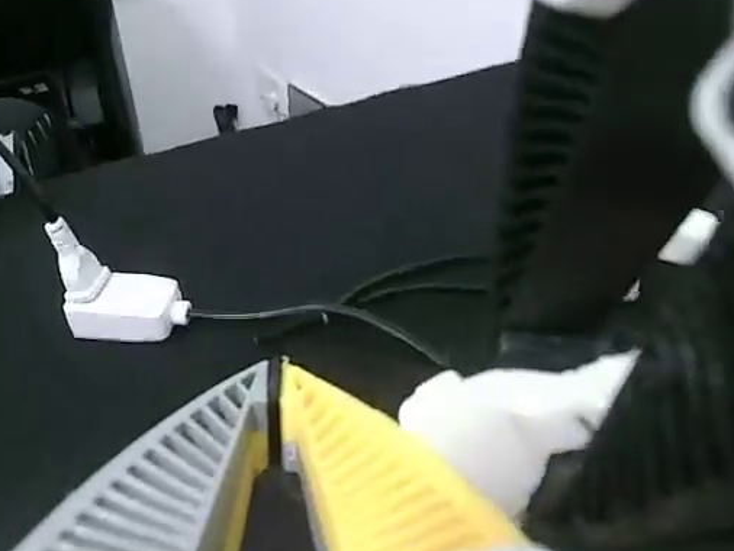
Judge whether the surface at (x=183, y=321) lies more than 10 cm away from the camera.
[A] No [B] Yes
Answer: B
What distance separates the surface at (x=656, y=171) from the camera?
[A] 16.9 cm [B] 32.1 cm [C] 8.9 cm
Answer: C
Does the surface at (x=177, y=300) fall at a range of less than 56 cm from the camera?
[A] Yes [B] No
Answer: A
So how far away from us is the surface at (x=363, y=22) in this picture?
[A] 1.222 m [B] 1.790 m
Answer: A
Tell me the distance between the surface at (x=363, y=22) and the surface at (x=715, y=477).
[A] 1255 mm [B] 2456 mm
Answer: A
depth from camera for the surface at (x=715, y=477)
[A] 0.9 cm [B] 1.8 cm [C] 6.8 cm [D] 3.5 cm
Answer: C
